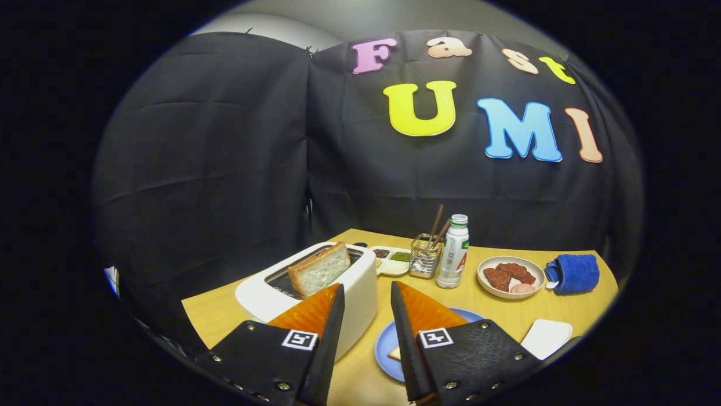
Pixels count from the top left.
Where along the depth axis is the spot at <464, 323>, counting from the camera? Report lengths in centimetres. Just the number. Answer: 6.8
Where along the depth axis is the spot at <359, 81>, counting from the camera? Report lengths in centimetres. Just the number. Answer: 73.7
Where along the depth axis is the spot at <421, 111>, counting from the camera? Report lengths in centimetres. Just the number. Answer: 63.7
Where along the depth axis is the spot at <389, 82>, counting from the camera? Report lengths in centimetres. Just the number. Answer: 67.5
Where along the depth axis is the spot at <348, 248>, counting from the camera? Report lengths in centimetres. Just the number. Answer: 29.0
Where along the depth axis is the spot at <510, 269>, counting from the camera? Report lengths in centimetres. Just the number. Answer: 34.1
